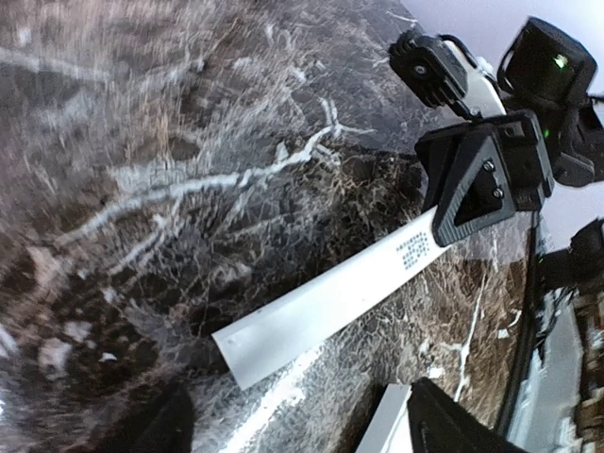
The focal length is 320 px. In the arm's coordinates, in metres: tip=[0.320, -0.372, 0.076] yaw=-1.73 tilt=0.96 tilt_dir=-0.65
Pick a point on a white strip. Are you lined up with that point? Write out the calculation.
White strip: pixel (267, 339)
Where the gripper would land, going straight down: (236, 385)
Error right in the picture ≈ 0.001 m
Error up in the picture ≈ 0.021 m
Picture right, in the arm's axes = (cos(yaw), sin(yaw)) = (cos(-1.73), sin(-1.73)) = (-0.159, -0.987)
Picture up, in the arm's axes = (-sin(yaw), cos(yaw)) = (0.987, -0.159)
Move = error right · picture right + error up · picture up = 0.001 · (-0.159, -0.987) + 0.021 · (0.987, -0.159) = (0.021, -0.004) m
Goal = tip + move = (0.320, -0.372) + (0.021, -0.004) = (0.341, -0.376) m
Length of the move = √(0.021² + (-0.004)²) = 0.021 m
Lined up (within 0.02 m)? 0.021 ≥ 0.02, so no
